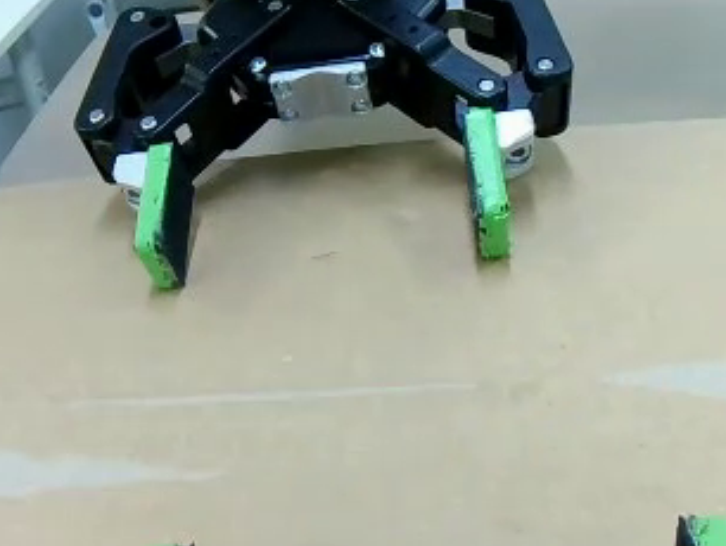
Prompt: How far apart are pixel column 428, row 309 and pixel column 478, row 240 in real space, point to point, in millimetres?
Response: 28 mm

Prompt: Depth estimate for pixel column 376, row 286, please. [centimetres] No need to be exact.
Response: 23 cm

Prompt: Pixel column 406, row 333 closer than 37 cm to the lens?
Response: Yes

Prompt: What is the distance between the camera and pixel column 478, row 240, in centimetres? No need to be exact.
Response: 23 cm

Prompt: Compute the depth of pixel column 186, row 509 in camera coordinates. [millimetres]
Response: 175 mm

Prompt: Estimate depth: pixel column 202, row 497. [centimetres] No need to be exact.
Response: 18 cm

